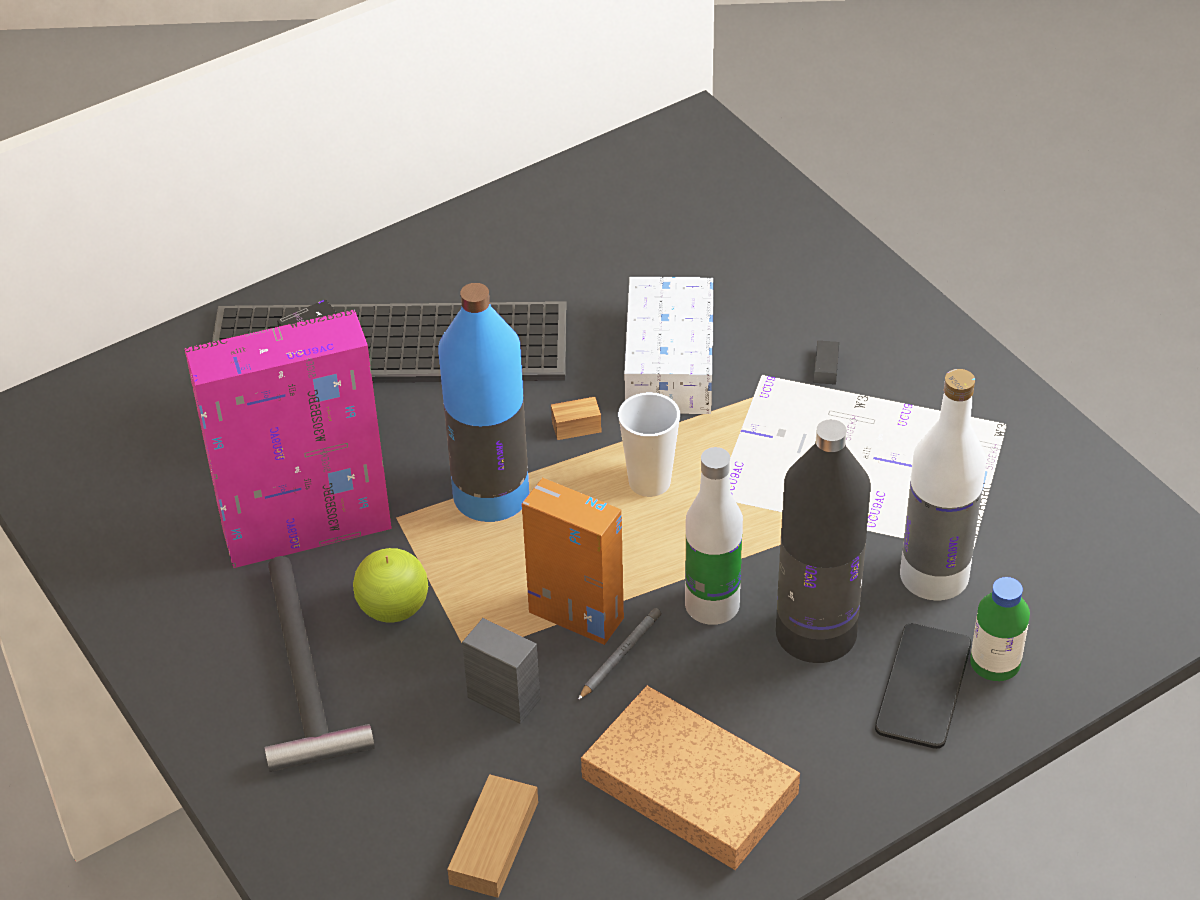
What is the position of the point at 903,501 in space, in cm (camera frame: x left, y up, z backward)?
(-34.6, -5.9, -256.4)

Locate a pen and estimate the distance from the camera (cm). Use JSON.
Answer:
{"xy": [620, 652], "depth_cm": 240.7}

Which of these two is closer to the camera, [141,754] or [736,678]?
[736,678]

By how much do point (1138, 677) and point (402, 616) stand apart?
0.787 meters

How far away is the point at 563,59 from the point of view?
9.573ft

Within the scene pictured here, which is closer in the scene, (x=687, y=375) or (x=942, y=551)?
(x=942, y=551)

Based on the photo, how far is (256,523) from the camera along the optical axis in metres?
2.477

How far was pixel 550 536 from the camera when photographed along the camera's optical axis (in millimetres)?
2346

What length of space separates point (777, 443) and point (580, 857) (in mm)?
613

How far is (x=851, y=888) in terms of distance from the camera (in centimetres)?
329.8

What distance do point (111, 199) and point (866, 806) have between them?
1127mm

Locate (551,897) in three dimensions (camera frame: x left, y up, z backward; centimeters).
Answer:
(4.8, -44.0, -220.9)

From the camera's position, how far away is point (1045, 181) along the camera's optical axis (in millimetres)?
4413

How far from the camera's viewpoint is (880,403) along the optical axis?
8.776 ft

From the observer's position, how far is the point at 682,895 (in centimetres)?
220.7

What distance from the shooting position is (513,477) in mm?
2520

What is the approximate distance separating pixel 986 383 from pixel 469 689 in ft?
2.494
